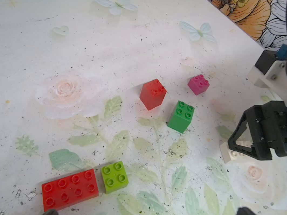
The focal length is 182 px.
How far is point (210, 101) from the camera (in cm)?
38.4
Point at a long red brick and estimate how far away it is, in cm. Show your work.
Location: (70, 188)
Endpoints: (65, 177), (73, 204)
Size in the image = √((73 - 65)² + (204 - 177)²) = 28 px
Actual size ≈ 3.4 cm
Depth = focal length × actual size / size in the image = 182 × 3.4 / 28 = 22.1 cm
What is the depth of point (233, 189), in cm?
29.2
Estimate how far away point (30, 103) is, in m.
0.294
